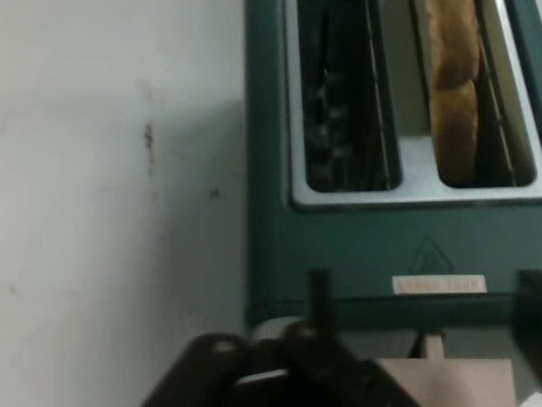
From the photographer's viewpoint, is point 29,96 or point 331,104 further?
point 29,96

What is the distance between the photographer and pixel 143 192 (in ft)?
1.435

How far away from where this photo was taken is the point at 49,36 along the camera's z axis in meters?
0.503

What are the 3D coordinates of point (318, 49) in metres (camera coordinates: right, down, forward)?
(0.025, -0.081, 0.368)

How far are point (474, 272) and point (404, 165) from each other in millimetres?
46

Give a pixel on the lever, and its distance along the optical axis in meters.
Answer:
[446, 384], 0.228 meters

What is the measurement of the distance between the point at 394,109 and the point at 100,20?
1.019 feet

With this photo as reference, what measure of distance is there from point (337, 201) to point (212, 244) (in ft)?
0.600

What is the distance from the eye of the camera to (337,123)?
37.3cm

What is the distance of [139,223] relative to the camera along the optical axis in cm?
42.7

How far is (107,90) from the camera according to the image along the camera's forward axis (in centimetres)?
47.8

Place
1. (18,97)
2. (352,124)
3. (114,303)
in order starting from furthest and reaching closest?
(18,97), (114,303), (352,124)

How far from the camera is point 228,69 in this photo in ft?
1.591

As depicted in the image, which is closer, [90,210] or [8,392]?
[8,392]

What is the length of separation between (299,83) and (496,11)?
0.090 m

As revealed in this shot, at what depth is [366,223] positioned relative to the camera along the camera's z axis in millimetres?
242

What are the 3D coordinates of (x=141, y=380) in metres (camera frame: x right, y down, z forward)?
(-0.067, 0.092, 0.380)

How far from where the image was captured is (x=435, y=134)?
0.258 meters
